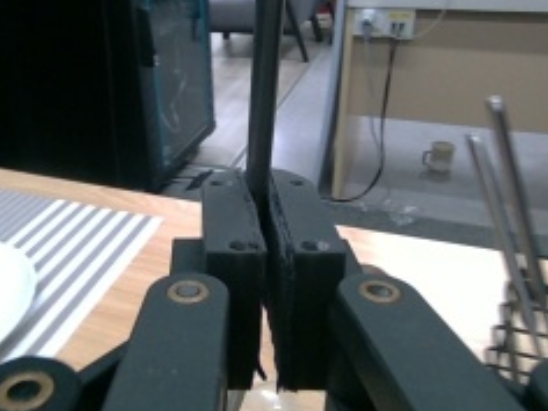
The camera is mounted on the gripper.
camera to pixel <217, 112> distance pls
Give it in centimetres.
258.8 centimetres
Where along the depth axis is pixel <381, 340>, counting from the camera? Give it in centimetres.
6.5 centimetres
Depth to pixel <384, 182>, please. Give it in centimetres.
198.2 centimetres
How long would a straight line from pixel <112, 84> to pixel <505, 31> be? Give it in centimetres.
111.7 centimetres
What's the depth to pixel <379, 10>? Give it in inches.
58.6 inches
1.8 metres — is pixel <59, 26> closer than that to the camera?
yes
